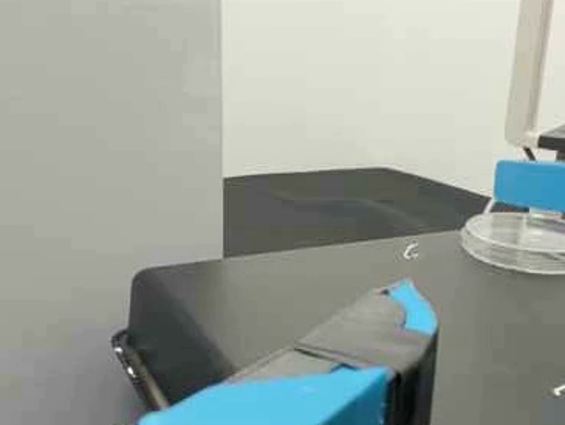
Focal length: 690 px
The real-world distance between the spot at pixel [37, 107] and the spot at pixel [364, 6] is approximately 83 cm.
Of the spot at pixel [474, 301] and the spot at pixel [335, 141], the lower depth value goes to the spot at pixel [474, 301].
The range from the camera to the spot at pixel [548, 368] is 24 cm.
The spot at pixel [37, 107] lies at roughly 31 cm from the camera.
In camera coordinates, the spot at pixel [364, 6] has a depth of 106 cm.
